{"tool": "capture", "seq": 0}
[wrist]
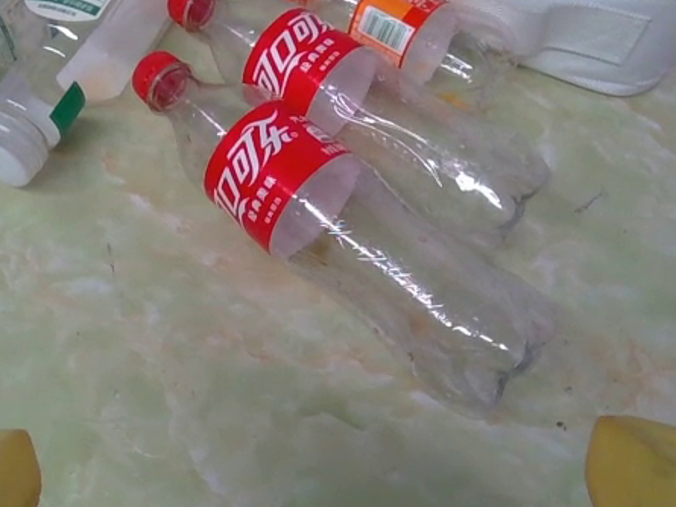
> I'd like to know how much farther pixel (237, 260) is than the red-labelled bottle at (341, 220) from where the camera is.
0.04 m
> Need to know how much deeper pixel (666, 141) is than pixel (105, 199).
0.06 m
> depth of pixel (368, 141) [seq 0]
0.30 m
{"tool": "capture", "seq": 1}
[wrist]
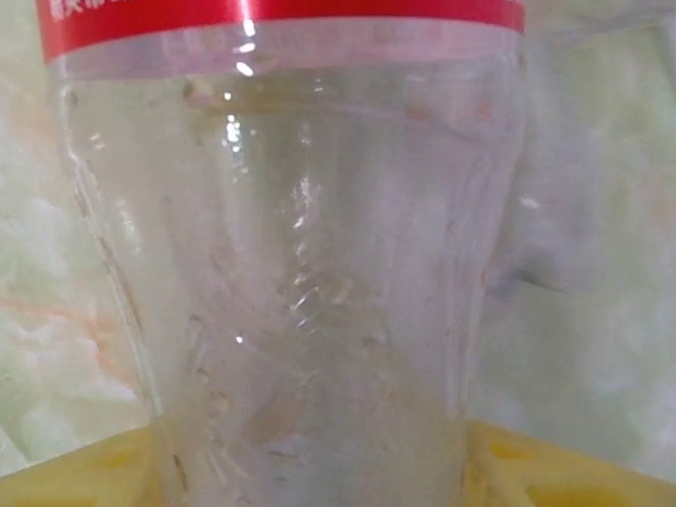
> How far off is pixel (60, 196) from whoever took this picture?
0.14 m
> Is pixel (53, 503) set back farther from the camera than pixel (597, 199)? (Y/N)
N
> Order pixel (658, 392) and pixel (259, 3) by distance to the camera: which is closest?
pixel (259, 3)
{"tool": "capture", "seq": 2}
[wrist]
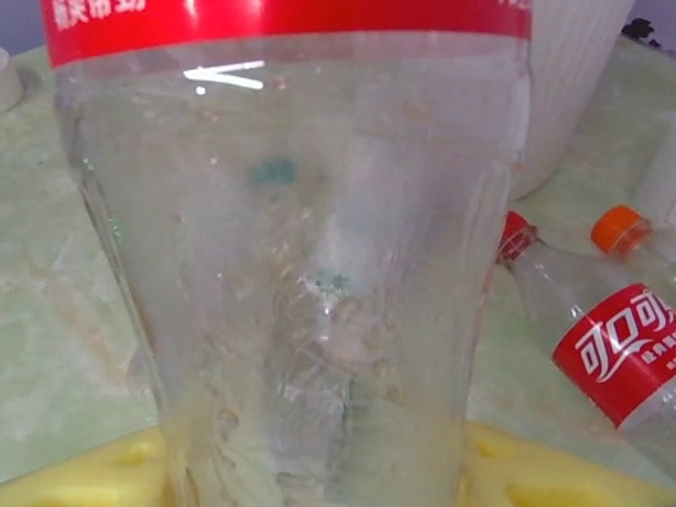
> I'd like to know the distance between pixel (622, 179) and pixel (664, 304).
0.17 m
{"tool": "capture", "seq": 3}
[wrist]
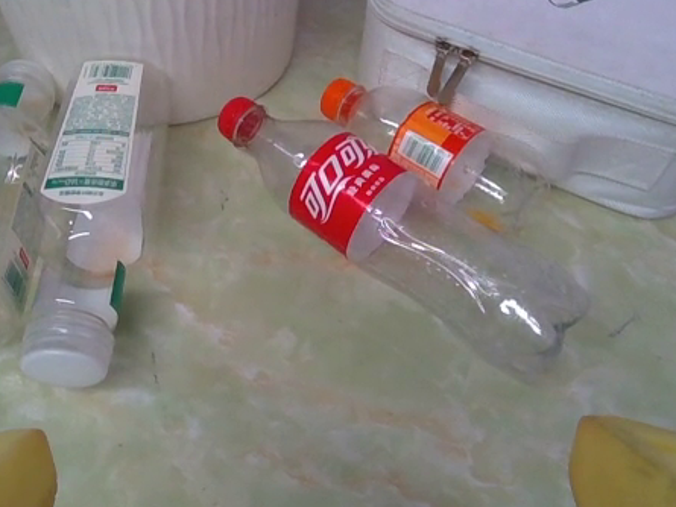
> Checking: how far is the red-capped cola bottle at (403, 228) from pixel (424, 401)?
0.09 m
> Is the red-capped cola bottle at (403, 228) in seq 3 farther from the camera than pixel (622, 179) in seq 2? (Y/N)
N
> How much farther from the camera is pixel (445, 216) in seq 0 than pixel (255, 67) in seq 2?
0.23 m
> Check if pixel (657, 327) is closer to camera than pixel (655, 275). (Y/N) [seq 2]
Y
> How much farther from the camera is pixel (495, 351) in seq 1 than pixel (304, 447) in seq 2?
0.15 m
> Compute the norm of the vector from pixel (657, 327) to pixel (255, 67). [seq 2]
0.28 m
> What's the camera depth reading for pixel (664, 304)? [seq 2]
0.30 m
